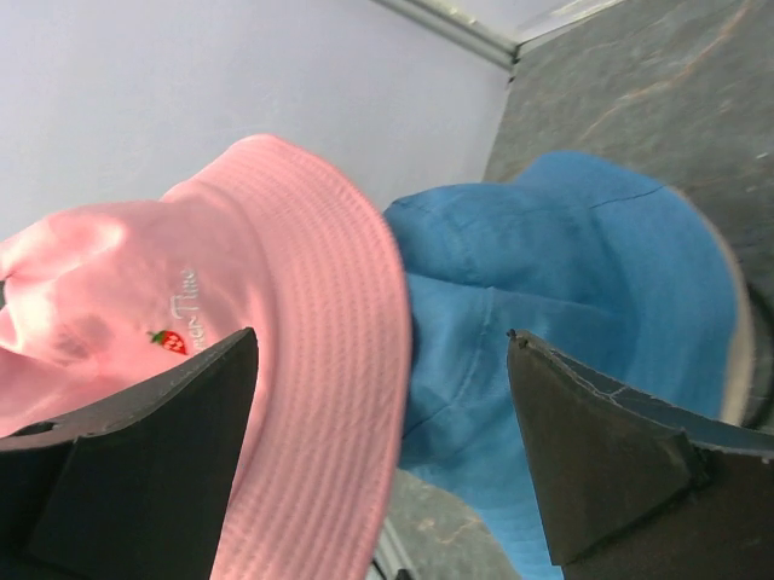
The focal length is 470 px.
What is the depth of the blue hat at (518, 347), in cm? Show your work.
True size ≈ 19.9 cm
Edge pixels: (402, 467), (672, 190)
Size in pixels = √((672 - 402)² + (467 - 190)²) = 387 px
Depth = focal length × true size / size in pixels = 470 × 19.9 / 387 = 24.2 cm
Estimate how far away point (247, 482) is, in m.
0.19
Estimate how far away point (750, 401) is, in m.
0.29
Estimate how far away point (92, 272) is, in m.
0.21
